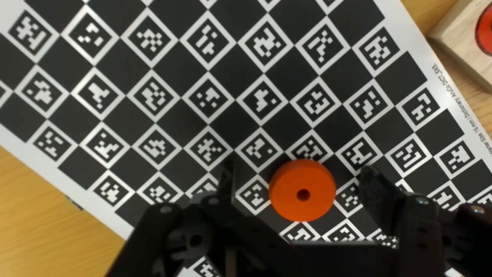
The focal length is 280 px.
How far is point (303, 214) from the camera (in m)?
0.158
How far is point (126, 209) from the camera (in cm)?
16.8
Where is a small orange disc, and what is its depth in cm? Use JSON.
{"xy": [297, 186], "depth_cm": 15.1}
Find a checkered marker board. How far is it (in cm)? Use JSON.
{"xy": [207, 96], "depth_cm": 14.6}
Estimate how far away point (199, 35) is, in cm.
13.6
